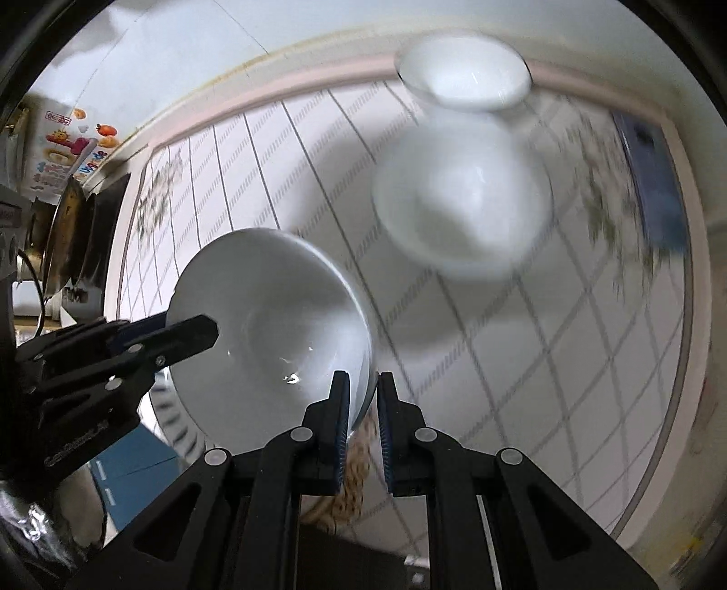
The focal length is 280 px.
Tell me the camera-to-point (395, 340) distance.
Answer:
about 23 centimetres
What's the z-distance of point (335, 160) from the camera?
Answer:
about 25 centimetres
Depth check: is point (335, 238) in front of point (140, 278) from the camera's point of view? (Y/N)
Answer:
Y
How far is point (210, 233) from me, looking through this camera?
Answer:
about 31 centimetres
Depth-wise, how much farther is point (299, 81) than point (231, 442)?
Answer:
about 14 centimetres
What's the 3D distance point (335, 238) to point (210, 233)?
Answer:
about 18 centimetres
